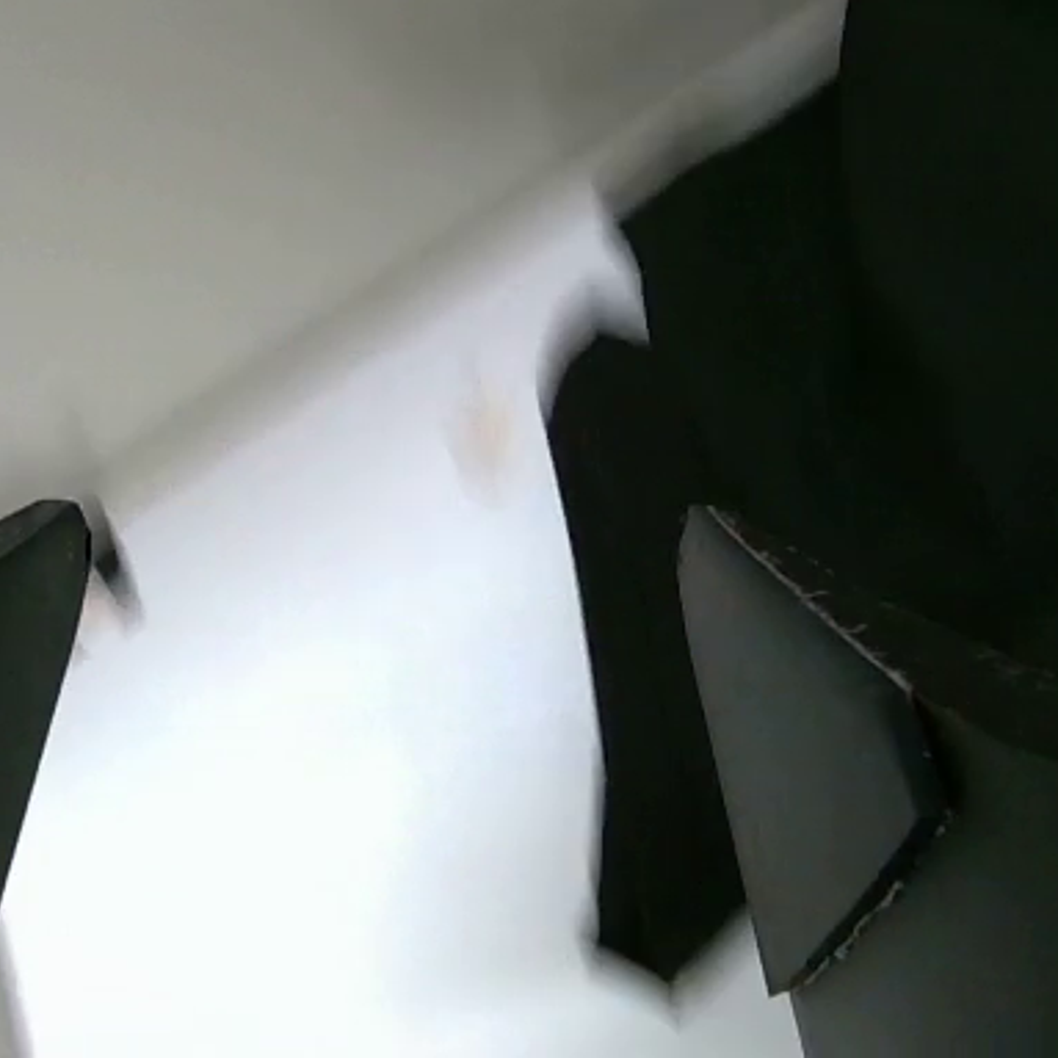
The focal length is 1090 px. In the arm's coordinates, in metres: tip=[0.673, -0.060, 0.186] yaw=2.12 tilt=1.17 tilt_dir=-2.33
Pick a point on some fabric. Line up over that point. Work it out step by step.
Fabric: at (984, 338)
Where the gripper would land: (705, 578)
Gap right in the picture ≈ 0.070 m
Gap up in the picture ≈ 0.047 m
Picture right, in the arm's axes = (cos(yaw), sin(yaw)) = (cos(2.12), sin(2.12)) = (-0.522, 0.853)
Picture up, in the arm's axes = (-sin(yaw), cos(yaw)) = (-0.853, -0.522)
Move = gap right × picture right + gap up × picture up = 0.070 × (-0.522, 0.853) + 0.047 × (-0.853, -0.522) = (-0.077, 0.035) m
New position = tip + move = (0.673, -0.060) + (-0.077, 0.035) = (0.596, -0.025) m
Length of the move = √((-0.077)² + 0.035²) = 0.085 m
Lined up before moving (within 0.02 m)? 0.085 ≥ 0.02, so no
